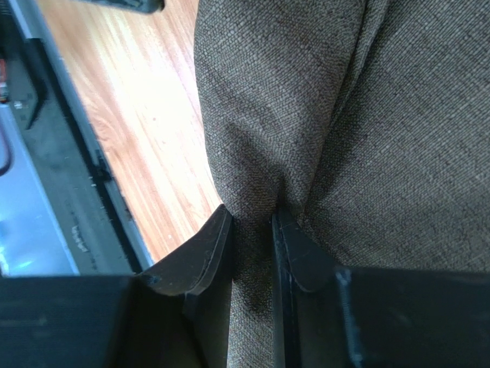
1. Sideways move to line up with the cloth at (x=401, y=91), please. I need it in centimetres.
Right: 5 centimetres
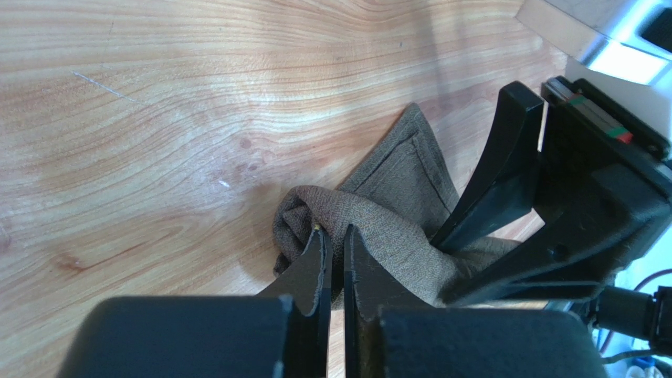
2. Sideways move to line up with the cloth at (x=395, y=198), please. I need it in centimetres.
Right: 3 centimetres
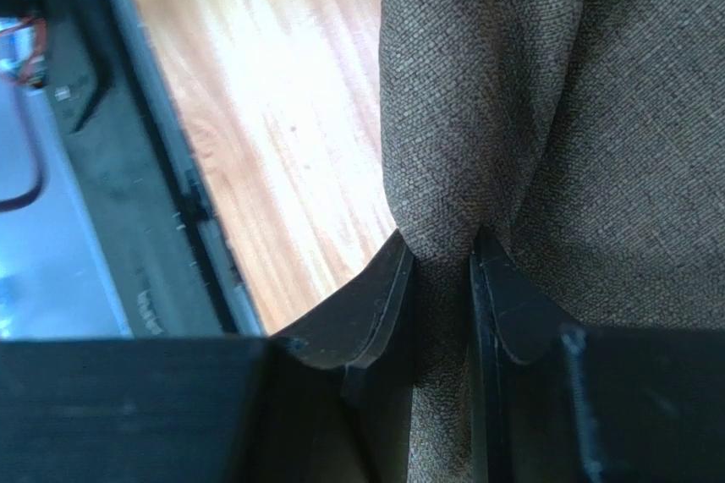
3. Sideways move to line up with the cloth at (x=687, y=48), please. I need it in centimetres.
Right: 5 centimetres
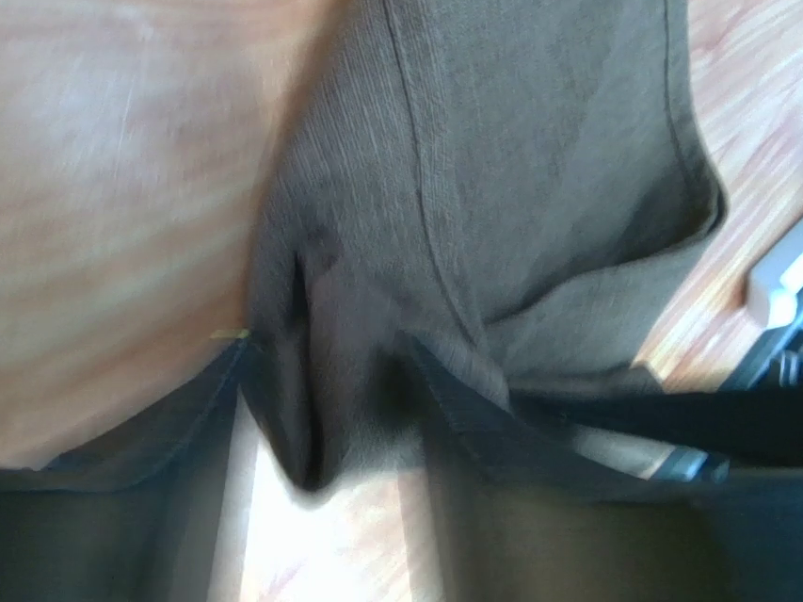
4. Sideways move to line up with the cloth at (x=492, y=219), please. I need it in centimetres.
Right: 5 centimetres
